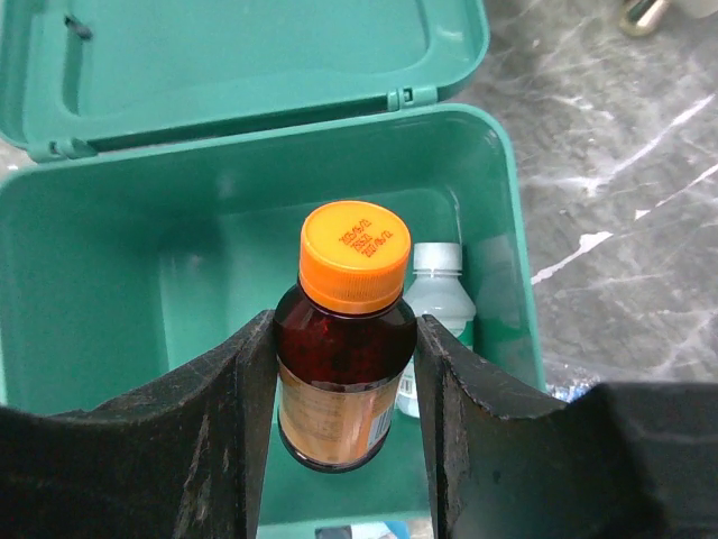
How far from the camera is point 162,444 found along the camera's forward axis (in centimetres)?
5.8

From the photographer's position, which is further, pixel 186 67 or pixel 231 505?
pixel 186 67

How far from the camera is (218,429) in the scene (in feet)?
0.261

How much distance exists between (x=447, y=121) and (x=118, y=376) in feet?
0.717

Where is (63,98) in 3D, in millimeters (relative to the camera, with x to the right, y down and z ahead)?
(-142, -79, 204)

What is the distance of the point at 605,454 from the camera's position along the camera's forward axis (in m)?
0.036

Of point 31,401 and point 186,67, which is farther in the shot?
point 186,67

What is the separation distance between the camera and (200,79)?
204 millimetres

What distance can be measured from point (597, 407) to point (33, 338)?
0.742 ft

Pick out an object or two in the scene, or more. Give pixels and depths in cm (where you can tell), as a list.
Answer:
- green label (466, 335)
- orange cap (355, 258): 10.5 cm

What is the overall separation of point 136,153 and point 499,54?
0.777ft

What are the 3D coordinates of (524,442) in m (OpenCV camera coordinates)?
(0.017, 0.019, 0.046)

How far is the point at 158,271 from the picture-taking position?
0.296 metres

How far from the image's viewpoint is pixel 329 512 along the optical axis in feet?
0.565

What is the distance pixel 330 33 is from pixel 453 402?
18.8 centimetres

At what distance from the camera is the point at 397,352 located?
0.124 m

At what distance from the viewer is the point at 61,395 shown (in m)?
0.202

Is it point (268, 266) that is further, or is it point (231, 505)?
point (268, 266)
